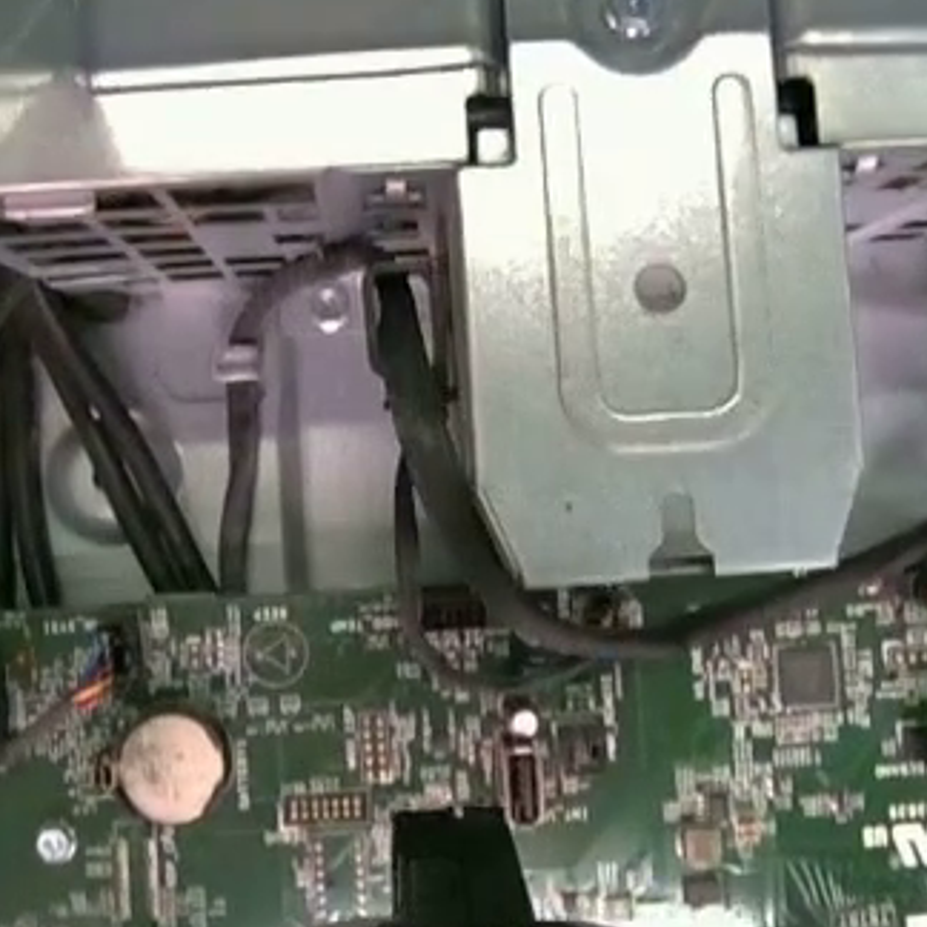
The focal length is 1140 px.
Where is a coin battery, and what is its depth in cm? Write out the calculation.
Pixel: (167, 762)
Edge pixels: (138, 814), (200, 722)
Span in the image = sqrt((200 - 138)^2 + (814 - 722)^2) = 111 px
Physical span ≈ 2.1 cm
Depth = focal length * physical span / span in the image = 1140 * 2.1 / 111 = 21.6 cm
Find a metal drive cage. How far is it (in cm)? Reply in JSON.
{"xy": [653, 258], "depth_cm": 14.1}
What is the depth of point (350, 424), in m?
0.235
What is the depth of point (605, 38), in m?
0.143
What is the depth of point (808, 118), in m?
0.146
